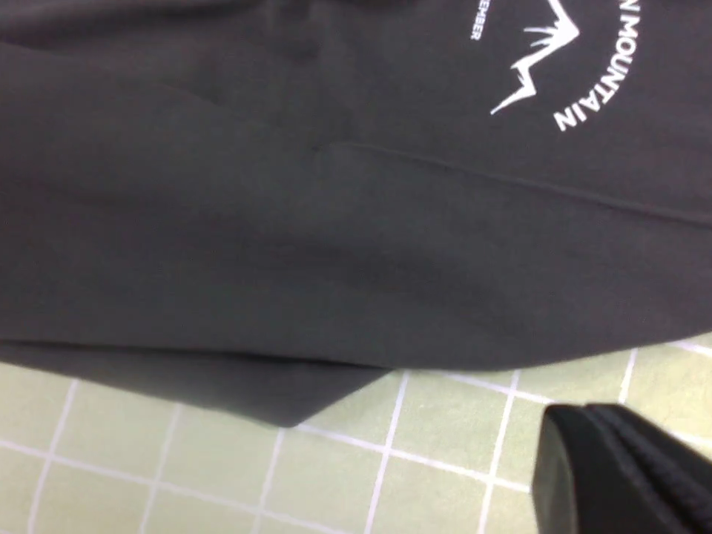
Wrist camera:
Query: quick q: the charcoal long-sleeved shirt located at (271, 251) under 63 cm from the cam? Return JSON.
Result: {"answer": true}
Query: Checking: how far is the grid-lined pale green tablecloth located at (330, 475) from my camera right now, in centimeters? Return JSON.
Result: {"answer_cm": 30.1}
Query: Kindly provide the distance between the charcoal long-sleeved shirt located at (271, 251) and the grid-lined pale green tablecloth located at (330, 475). In centimeters, please. Return JSON.
Result: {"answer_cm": 10.5}
